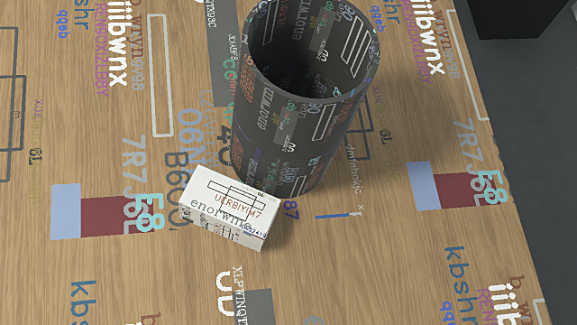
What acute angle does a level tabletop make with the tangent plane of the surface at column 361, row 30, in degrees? 90
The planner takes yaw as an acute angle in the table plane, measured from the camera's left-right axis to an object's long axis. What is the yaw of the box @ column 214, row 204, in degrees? 22
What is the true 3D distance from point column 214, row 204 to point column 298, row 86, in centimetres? 14
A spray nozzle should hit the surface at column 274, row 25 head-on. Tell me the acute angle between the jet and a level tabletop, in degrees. 0
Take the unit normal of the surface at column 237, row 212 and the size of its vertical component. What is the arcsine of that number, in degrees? 90
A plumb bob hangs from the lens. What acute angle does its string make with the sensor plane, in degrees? 63
